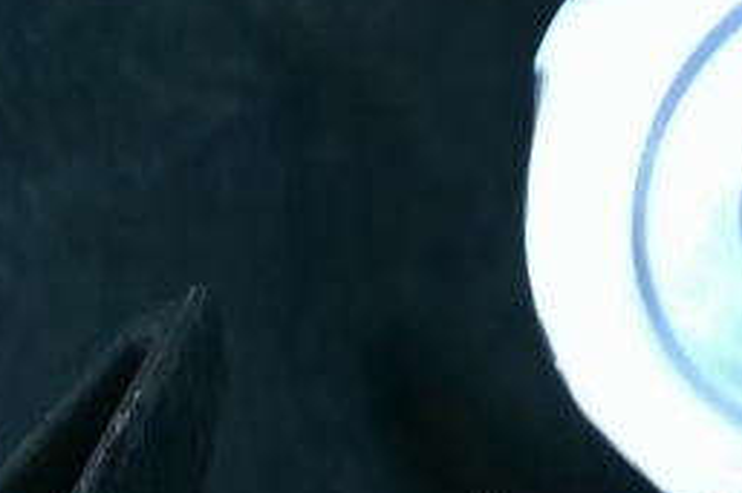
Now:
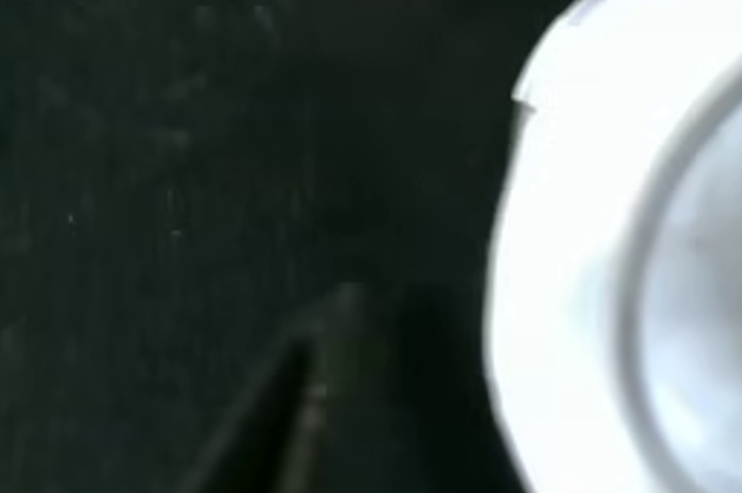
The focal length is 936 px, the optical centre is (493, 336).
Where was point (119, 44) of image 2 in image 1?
[184, 22]
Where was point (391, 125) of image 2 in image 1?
[410, 88]
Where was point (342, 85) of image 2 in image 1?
[369, 54]
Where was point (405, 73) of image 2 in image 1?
[422, 44]
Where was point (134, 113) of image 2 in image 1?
[195, 80]
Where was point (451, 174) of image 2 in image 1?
[461, 130]
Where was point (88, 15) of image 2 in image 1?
out of view
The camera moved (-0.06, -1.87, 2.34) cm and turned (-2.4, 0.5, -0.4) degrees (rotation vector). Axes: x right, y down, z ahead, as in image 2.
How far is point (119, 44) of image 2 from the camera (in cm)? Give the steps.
In image 1: (184, 22)
Lens distortion: small
With the camera's turn undone = (184, 22) rotated by (2.4, -0.5, 0.4) degrees = (173, -26)
Shift in y = -26 - 44 = -70 px
Pixels from centre = -26 - 336 = -362 px
Depth = (focal length * move down - pixels from centre * move ahead) / shift = (936 * (-1.87) - (-362) * 2.34) / (-70) = (-1750.32 - (-847.08)) / (-70) = -903.24 / (-70) = 12.9 cm
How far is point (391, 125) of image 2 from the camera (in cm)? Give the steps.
In image 1: (410, 88)
Lens distortion: small
With the camera's turn undone = (410, 88) rotated by (2.4, -0.5, 0.4) degrees = (403, 45)
Shift in y = 45 - 125 = -80 px
Pixels from centre = 45 - 336 = -291 px
Depth = (focal length * move down - pixels from centre * move ahead) / shift = (936 * (-1.87) - (-291) * 2.34) / (-80) = (-1750.32 - (-680.94)) / (-80) = -1069.38 / (-80) = 13.4 cm
